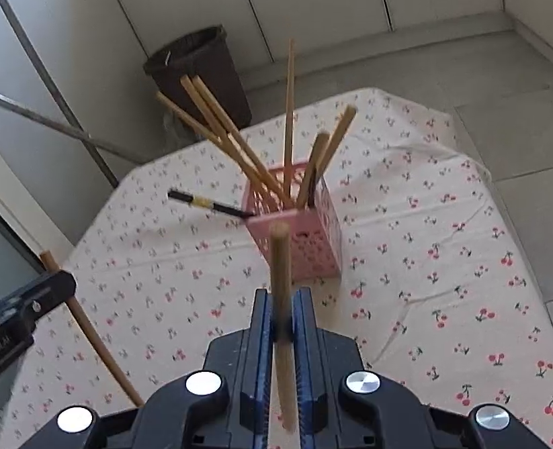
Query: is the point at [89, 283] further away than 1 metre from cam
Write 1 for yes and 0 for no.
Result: 0
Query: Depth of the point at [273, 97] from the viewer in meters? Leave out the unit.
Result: 1.296
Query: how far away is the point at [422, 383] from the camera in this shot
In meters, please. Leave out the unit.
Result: 0.310
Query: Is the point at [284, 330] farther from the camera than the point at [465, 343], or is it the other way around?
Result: point at [465, 343]
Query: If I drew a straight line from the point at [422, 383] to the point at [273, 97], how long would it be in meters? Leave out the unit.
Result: 1.133
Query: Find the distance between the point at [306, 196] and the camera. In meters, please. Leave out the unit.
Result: 0.342
